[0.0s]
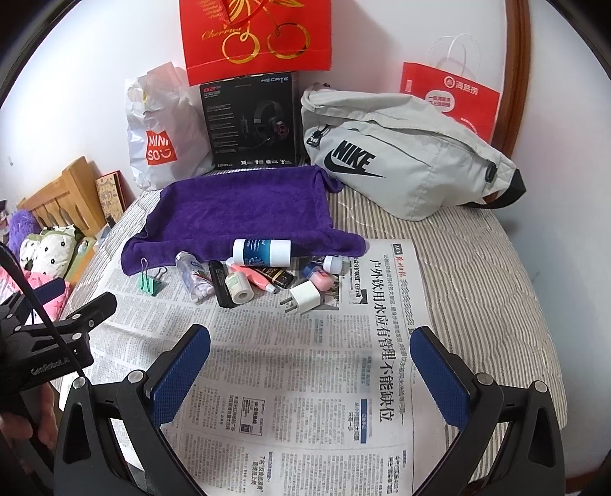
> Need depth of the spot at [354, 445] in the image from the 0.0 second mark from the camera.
17.2 centimeters
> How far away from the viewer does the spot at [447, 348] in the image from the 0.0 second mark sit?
23.5 centimeters
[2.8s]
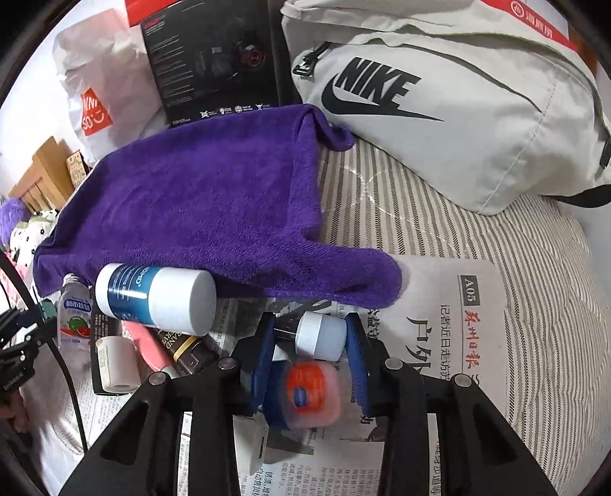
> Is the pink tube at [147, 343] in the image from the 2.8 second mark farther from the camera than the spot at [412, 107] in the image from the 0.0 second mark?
no
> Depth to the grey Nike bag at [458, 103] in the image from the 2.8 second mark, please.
11.7 centimeters
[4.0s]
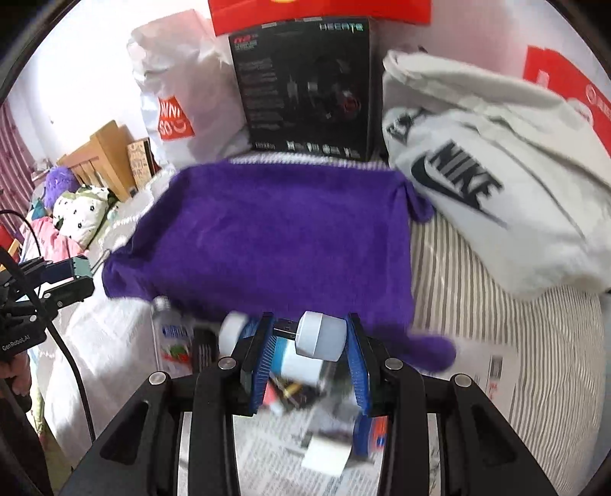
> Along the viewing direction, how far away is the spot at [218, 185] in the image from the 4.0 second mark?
32.0 centimeters
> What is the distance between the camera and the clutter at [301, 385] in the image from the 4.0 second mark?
16.1 centimeters
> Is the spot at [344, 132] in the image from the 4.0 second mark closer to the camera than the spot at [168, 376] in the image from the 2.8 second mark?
no
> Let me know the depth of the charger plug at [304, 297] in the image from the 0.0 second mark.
26.5 centimeters
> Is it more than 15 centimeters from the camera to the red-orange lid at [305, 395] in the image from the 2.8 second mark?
no
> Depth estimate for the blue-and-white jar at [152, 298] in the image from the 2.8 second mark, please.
9.7 centimeters
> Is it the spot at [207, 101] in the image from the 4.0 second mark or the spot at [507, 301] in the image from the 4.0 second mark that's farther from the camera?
the spot at [207, 101] in the image from the 4.0 second mark
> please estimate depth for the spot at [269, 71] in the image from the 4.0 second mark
25.9 centimeters
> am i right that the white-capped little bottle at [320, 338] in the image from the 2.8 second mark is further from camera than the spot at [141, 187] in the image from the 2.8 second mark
no
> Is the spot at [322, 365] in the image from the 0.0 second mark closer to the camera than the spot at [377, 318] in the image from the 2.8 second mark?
no
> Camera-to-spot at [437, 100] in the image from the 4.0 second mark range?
19.9 centimeters
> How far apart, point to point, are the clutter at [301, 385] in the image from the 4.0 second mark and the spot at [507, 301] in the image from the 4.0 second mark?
22.9 centimeters
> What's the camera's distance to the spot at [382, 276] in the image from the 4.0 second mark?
21.6 centimeters
